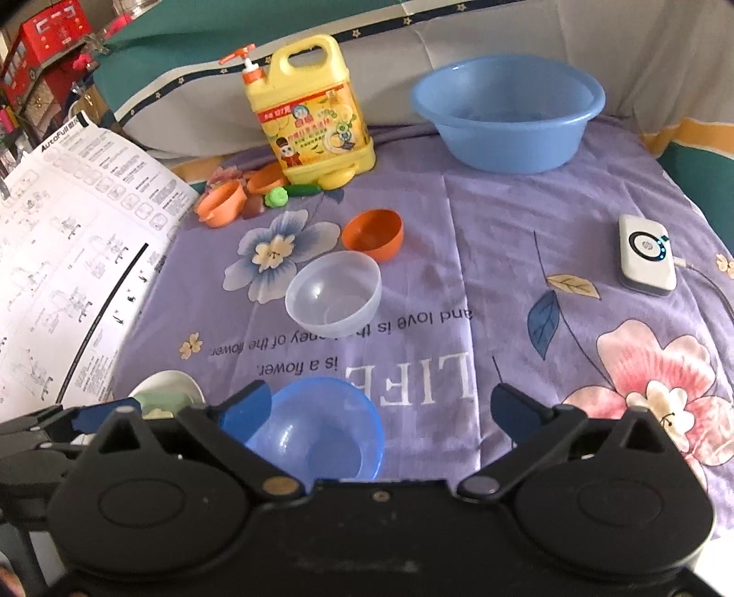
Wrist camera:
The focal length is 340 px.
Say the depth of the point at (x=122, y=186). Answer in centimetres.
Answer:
~55.0 centimetres.
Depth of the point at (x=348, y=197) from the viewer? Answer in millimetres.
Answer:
~470 millimetres.
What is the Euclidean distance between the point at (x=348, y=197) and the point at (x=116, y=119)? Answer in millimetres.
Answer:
~687 millimetres.
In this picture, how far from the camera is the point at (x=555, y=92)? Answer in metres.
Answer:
~0.411 metres.
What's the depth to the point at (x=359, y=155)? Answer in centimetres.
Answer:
~48.3 centimetres.
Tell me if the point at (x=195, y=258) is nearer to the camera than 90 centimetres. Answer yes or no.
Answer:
Yes.
